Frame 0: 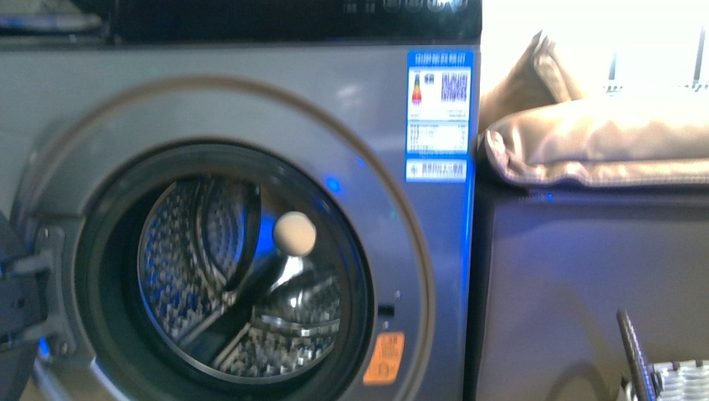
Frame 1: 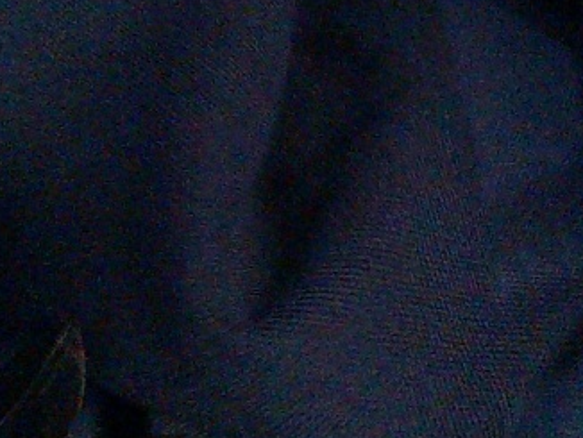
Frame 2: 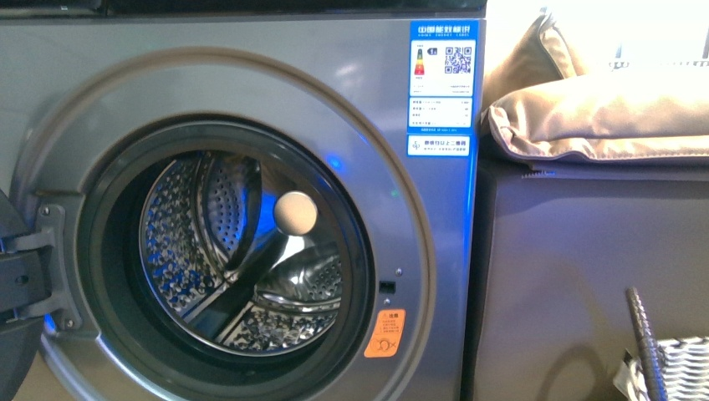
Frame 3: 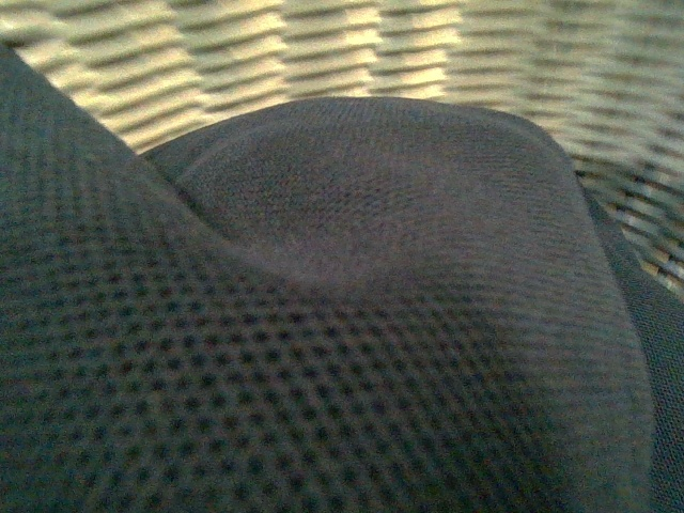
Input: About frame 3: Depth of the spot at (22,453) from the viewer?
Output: 0.049m
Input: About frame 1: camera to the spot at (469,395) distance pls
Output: 0.115m
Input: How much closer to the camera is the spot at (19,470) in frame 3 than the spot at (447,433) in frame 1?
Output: 0.066m
